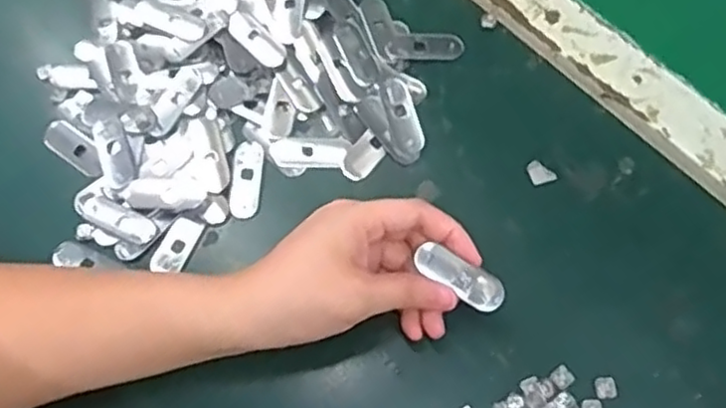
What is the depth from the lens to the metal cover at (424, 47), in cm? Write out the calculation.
Edge pixels: (385, 46), (464, 47)
True size across the view ≈ 5.3 cm
Apparent size = √((464 - 385)² + (47 - 46)²) = 79 px
Focal length ≈ 700 px
Distance from the camera = focal length × true size / apparent size = 700 × 5.3 / 79 = 47.0 cm
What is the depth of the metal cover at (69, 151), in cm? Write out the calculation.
Edge pixels: (45, 130), (101, 172)
True size across the view ≈ 4.5 cm
Apparent size = √((101 - 45)² + (172 - 130)²) = 70 px
Distance from the camera = focal length × true size / apparent size = 700 × 4.5 / 70 = 45.0 cm
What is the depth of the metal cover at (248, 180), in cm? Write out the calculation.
Edge pixels: (250, 141), (241, 219)
True size across the view ≈ 4.8 cm
Apparent size = √((250 - 241)² + (219 - 141)²) = 79 px
Distance from the camera = focal length × true size / apparent size = 700 × 4.8 / 79 = 42.5 cm
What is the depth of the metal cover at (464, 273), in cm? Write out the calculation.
Edge pixels: (416, 248), (502, 304)
True size across the view ≈ 5.3 cm
Apparent size = √((502 - 416)² + (304 - 248)²) = 103 px
Distance from the camera = focal length × true size / apparent size = 700 × 5.3 / 103 = 36.0 cm
